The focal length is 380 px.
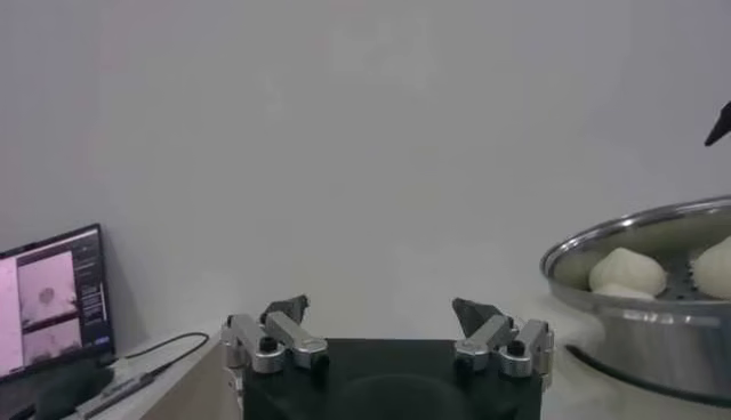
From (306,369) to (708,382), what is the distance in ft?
0.92

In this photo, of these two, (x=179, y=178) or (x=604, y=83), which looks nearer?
(x=604, y=83)

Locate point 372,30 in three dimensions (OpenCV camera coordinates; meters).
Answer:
(0.010, -0.324, 0.669)

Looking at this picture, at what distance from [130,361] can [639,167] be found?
0.89 meters

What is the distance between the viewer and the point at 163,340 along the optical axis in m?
0.65

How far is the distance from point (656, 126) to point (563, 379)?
51.1 centimetres

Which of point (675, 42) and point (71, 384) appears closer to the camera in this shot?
point (71, 384)

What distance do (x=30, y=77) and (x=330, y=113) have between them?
0.59m

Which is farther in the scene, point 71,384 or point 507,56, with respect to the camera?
point 507,56

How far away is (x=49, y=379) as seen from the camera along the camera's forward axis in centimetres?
62.9

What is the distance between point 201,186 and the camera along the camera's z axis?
27.76 inches

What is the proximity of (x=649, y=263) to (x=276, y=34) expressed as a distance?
0.67 meters

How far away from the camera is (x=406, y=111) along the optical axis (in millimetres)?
674

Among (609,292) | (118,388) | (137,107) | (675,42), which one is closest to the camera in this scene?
(609,292)

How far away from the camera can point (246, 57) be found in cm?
68.8

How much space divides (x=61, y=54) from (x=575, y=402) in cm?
97.6

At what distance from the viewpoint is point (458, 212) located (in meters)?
0.68

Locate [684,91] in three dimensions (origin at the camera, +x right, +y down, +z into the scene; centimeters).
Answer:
(52.8, -19.9, 61.9)

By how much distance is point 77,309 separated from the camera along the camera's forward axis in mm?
680

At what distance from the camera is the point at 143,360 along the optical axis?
0.56m

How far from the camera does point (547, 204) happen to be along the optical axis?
66.6 centimetres

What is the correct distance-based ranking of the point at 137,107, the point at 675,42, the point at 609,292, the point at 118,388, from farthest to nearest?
the point at 137,107 → the point at 675,42 → the point at 118,388 → the point at 609,292

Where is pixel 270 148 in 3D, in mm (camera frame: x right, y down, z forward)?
(-180, -116, 694)
